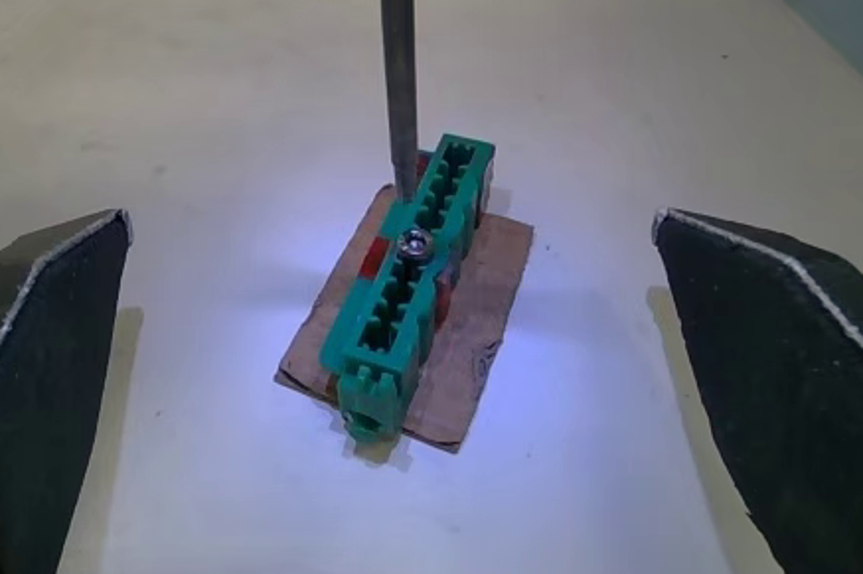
For the small green screw block, the width is 0.5 inches.
The physical length of the small green screw block comes to roughly 1.7 inches.
